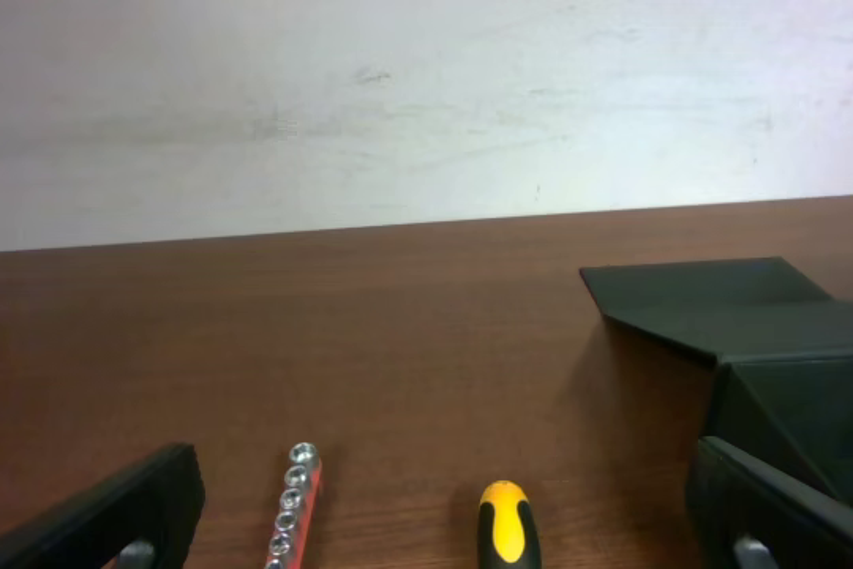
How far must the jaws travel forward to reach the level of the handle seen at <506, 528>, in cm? 9 cm forward.
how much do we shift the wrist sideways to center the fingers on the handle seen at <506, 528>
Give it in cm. It's 3 cm to the right.
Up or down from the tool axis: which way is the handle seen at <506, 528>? It's down.
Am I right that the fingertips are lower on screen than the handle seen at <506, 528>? No.
